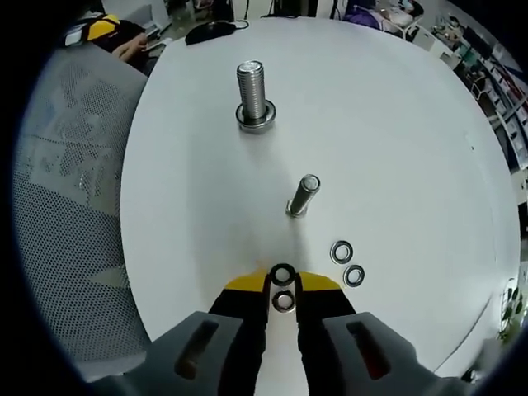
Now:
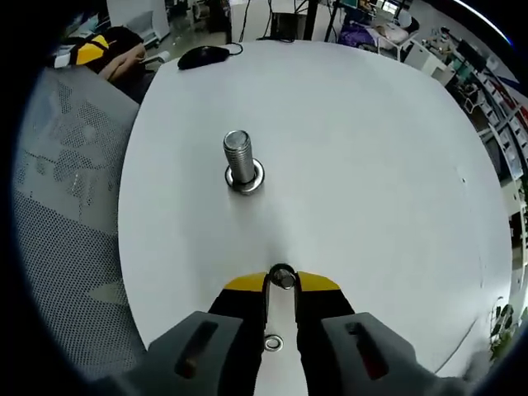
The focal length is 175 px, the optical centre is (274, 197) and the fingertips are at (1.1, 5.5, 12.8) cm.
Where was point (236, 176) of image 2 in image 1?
[246, 109]
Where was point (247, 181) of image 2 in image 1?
[258, 116]
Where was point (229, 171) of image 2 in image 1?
[240, 108]
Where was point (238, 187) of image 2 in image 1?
[248, 122]
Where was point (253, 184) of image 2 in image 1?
[264, 119]
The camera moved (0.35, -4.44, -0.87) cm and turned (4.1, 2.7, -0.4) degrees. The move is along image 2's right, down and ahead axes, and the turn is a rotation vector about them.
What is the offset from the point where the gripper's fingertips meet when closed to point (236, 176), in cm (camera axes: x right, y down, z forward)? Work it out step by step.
Match in image 1: (246, 109)
Lens distortion: too large to triangulate
Depth by eye ≈ 14.3 cm
Right of the camera = (x - centre x) * depth / focal length = (236 - 274) * 14.3 / 175 = -3.1 cm
Down from the camera = (y - centre y) * depth / focal length = (176 - 197) * 14.3 / 175 = -1.7 cm
Offset = (right, down, depth) - fingertips = (-3.1, -1.7, 14.3) - (1.1, 5.5, 12.8) = (-4.2, -7.2, 1.5) cm
Is that point where the fingertips would close? no
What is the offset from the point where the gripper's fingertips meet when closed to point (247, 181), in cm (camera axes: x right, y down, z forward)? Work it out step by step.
Match in image 1: (258, 116)
Lens distortion: too large to triangulate
Depth by eye ≈ 14.9 cm
Right of the camera = (x - centre x) * depth / focal length = (247 - 274) * 14.9 / 175 = -2.3 cm
Down from the camera = (y - centre y) * depth / focal length = (181 - 197) * 14.9 / 175 = -1.4 cm
Offset = (right, down, depth) - fingertips = (-2.3, -1.4, 14.9) - (1.1, 5.5, 12.8) = (-3.4, -6.9, 2.1) cm
Is that point where the fingertips would close? no
